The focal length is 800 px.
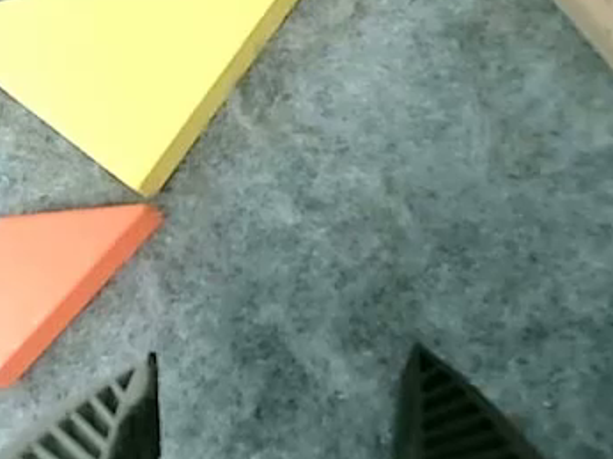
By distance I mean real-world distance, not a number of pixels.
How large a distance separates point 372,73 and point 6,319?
88 millimetres

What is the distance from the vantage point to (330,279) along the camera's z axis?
0.498 ft

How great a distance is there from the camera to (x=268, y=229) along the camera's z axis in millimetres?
157

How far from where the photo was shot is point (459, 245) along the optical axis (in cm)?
14.8

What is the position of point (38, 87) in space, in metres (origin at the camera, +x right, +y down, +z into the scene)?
(-0.056, -0.030, 0.165)

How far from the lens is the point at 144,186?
156 millimetres

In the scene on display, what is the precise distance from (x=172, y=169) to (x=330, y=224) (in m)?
0.035

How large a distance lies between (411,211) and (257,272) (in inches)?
1.24

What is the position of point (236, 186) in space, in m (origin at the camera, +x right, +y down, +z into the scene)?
(-0.014, -0.009, 0.160)

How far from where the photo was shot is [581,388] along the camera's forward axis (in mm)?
139

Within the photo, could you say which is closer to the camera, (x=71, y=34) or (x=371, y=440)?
(x=371, y=440)

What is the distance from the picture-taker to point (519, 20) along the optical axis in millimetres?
154

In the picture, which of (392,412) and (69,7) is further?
(69,7)

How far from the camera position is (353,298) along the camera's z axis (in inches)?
5.91

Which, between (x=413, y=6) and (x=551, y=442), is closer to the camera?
(x=551, y=442)

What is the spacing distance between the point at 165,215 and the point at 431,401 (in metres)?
0.071

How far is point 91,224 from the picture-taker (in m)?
0.158

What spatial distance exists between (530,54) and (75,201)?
0.313ft

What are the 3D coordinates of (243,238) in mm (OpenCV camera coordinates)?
(-12, 2, 157)

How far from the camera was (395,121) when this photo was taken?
15.5cm

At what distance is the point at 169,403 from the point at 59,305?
0.029 m
